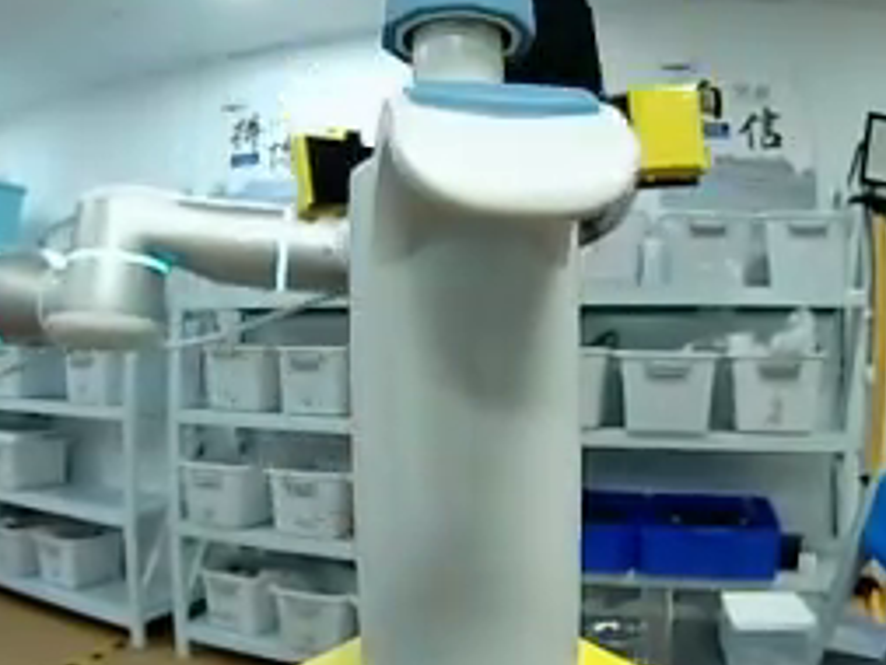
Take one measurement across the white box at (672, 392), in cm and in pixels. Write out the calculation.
Physical size ≈ 25.1 cm
Edge pixels: (625, 392), (712, 392)
Apparent size = 712 - 625 = 87 px
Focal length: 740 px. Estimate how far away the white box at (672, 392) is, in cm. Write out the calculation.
Distance = focal length · physical size / apparent size = 740 · 25.1 / 87 = 213.5 cm
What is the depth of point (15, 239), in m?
3.32
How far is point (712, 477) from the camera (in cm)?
259.4
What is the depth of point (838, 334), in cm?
235.6
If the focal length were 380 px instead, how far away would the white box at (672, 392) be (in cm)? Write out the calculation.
Distance = focal length · physical size / apparent size = 380 · 25.1 / 87 = 109.6 cm
